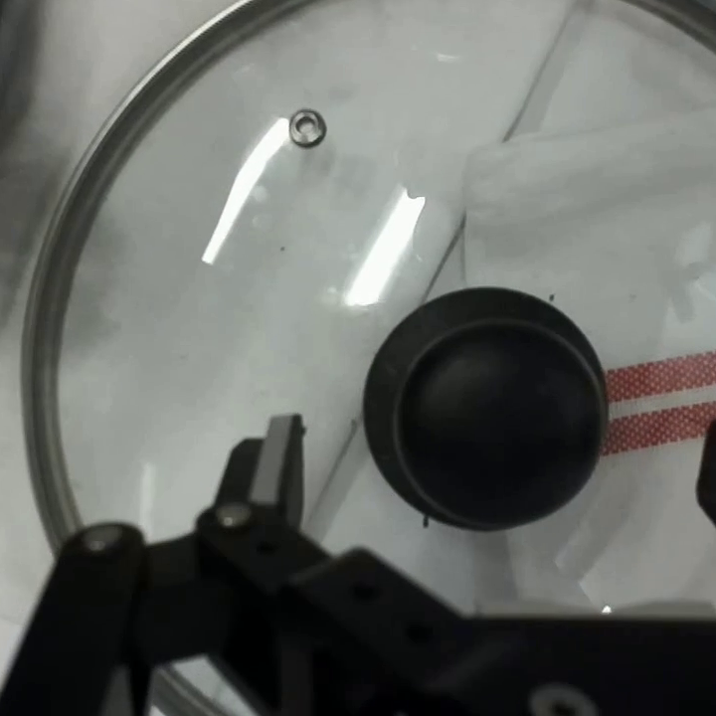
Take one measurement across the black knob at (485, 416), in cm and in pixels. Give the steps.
True size ≈ 5.8 cm
Endpoints: (485, 288), (485, 529)
Size in the image = 529 - 288 = 241 px
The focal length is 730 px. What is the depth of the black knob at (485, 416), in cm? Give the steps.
Depth = focal length × true size / size in the image = 730 × 5.8 / 241 = 17.6 cm
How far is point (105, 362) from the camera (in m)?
0.22
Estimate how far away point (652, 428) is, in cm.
21.9
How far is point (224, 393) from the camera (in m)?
0.22
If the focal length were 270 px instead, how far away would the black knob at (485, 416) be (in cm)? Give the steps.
Depth = focal length × true size / size in the image = 270 × 5.8 / 241 = 6.5 cm
